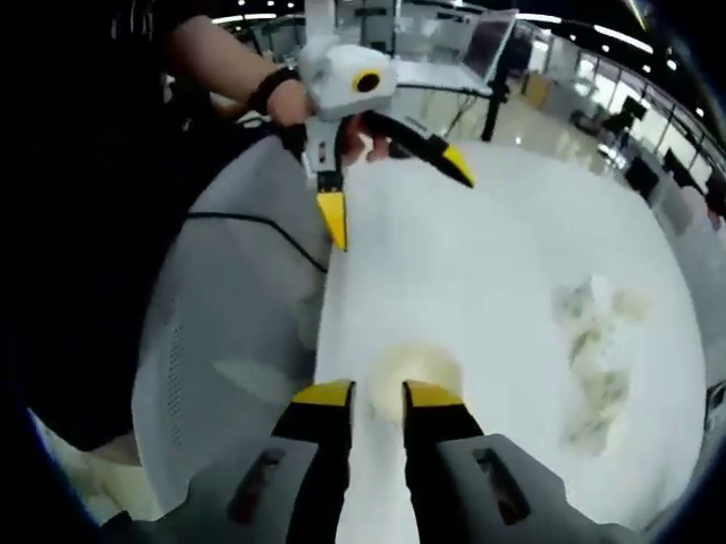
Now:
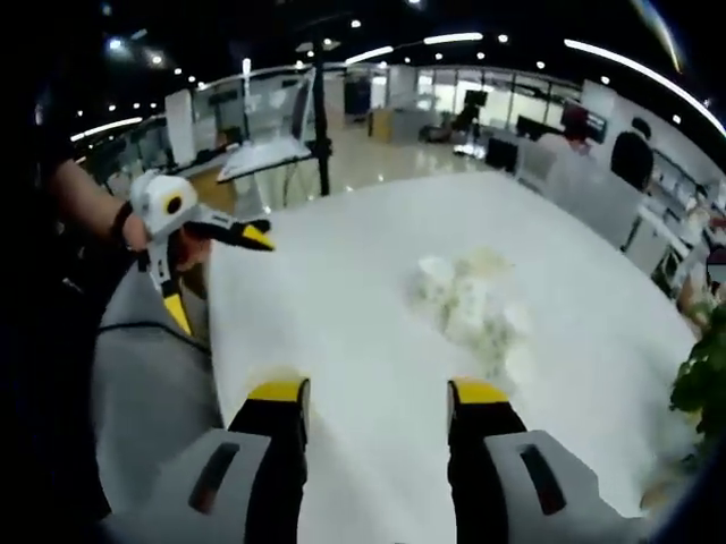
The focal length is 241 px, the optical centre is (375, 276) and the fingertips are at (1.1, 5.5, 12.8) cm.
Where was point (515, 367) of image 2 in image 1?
[615, 429]
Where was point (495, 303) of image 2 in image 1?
[623, 355]
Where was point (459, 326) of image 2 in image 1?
[588, 363]
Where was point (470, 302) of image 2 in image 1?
[609, 343]
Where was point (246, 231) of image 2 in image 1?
[447, 151]
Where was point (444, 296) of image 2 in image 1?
[592, 324]
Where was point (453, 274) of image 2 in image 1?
[609, 306]
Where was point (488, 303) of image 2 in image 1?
[618, 351]
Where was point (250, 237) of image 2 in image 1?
[450, 160]
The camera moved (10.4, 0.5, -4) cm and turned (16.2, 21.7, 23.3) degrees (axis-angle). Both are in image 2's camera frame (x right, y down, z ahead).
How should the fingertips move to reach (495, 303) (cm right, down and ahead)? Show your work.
Match in image 1: (623, 355)
Lens distortion: too large to triangulate
Depth ≈ 31.2 cm
Right of the camera ≈ 17.1 cm
Down from the camera ≈ 3.9 cm
From the fingertips = (right, down, depth) - fingertips = (17.1, 3.9, 31.2) - (1.1, 5.5, 12.8) = (16.0, -1.6, 18.4) cm
Would closing now pinch that exact spot? no
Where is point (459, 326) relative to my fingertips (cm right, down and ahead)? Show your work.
Match in image 1: (588, 363)
Lens distortion: too large to triangulate
Depth ≈ 30.5 cm
Right of the camera ≈ 11.4 cm
Down from the camera ≈ 6.9 cm
From the fingertips = (right, down, depth) - fingertips = (11.4, 6.9, 30.5) - (1.1, 5.5, 12.8) = (10.3, 1.4, 17.7) cm
Would closing now pinch that exact spot? no
